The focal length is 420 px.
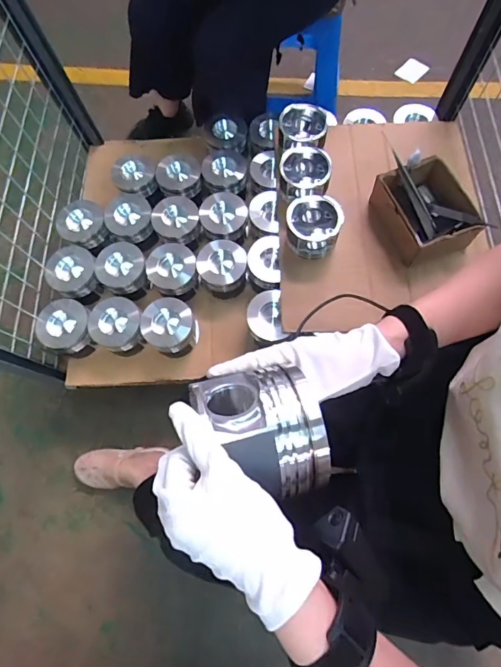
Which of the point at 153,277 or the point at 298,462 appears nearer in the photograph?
the point at 298,462

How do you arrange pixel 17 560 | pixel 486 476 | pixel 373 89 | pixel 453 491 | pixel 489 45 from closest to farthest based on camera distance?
pixel 486 476 → pixel 453 491 → pixel 489 45 → pixel 17 560 → pixel 373 89

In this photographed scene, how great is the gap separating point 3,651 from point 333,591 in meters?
1.086

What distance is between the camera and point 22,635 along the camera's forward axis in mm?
1038

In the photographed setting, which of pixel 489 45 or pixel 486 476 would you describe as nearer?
pixel 486 476

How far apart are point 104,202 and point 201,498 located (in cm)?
113.9

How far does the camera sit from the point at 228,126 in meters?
1.059

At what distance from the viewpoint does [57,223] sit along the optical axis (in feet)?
3.227

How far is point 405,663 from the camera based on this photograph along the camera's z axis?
319 millimetres

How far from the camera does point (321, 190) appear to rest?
88.1 centimetres

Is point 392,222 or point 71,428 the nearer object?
point 392,222

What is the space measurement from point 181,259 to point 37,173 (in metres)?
0.365

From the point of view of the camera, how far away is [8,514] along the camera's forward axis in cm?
112.5

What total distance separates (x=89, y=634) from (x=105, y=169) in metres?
1.170

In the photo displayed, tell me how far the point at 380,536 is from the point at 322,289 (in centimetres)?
52.0

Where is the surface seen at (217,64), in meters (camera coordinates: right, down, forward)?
(-0.092, -0.750, 1.105)

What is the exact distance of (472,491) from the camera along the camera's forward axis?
351 mm

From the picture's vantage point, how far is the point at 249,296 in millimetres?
1040

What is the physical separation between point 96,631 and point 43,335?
68.3 cm

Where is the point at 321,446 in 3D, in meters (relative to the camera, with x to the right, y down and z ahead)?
(0.060, 0.093, 0.361)

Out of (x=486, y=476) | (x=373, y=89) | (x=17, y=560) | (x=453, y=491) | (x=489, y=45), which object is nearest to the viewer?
(x=486, y=476)

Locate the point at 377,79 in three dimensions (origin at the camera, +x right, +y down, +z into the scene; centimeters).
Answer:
(45.0, -90.0, 139.6)

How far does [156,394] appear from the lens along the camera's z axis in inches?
45.37
